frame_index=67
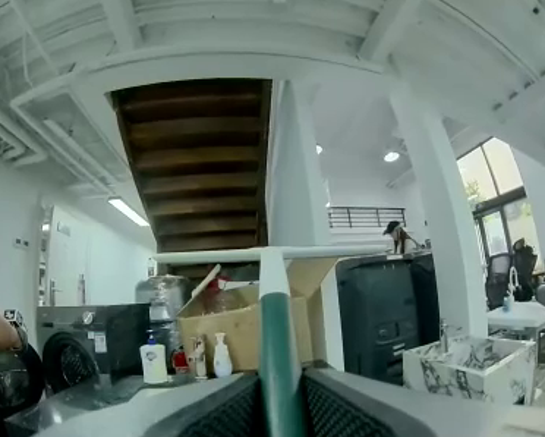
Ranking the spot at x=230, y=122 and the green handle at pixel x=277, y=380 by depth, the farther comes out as the spot at x=230, y=122.
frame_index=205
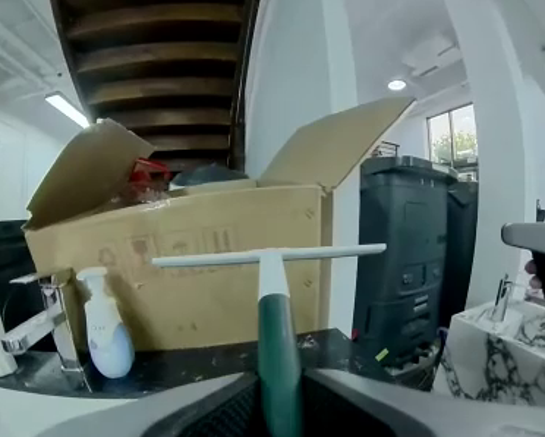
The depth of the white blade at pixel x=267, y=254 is 0.17 m.
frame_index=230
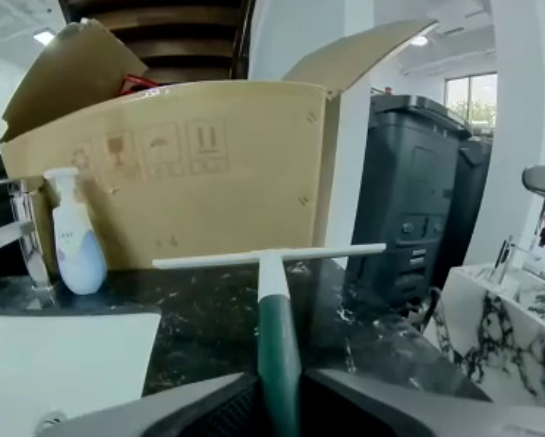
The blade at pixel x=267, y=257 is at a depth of 0.17 m.
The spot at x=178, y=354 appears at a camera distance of 0.16 m.
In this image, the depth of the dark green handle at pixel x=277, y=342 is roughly 0.10 m.
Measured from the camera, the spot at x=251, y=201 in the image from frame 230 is 0.33 m away.
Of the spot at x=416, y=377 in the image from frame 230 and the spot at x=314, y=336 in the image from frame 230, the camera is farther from the spot at x=314, y=336 in the image from frame 230.
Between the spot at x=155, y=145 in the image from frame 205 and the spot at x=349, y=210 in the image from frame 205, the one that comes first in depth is the spot at x=349, y=210 in the image from frame 205.
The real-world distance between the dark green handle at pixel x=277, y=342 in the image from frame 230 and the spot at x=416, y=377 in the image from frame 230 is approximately 0.15 m.
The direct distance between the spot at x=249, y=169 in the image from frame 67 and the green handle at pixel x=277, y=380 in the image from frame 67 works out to 2.21 m.
